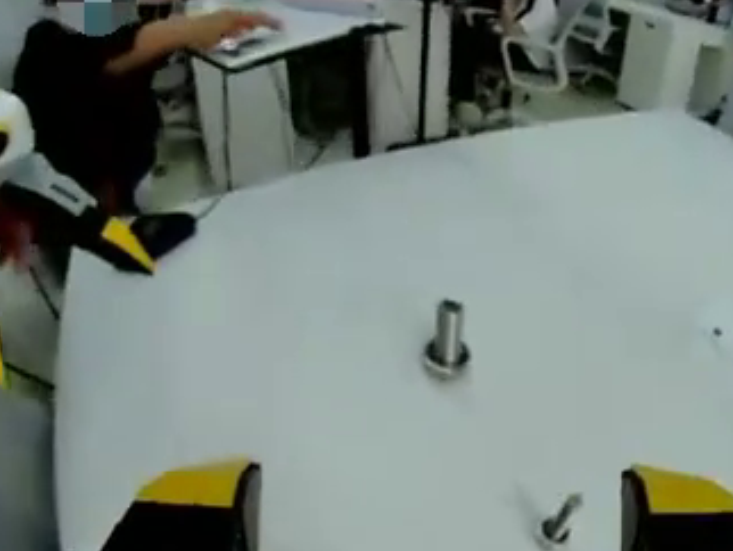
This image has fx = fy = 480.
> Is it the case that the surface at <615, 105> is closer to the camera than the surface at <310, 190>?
no
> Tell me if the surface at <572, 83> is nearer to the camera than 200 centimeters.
no
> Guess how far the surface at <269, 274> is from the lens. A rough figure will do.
In this image, the depth of the surface at <269, 274> is roughly 48 centimeters.
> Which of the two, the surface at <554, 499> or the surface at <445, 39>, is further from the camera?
Seen from the camera, of the surface at <554, 499> and the surface at <445, 39> the further one is the surface at <445, 39>.
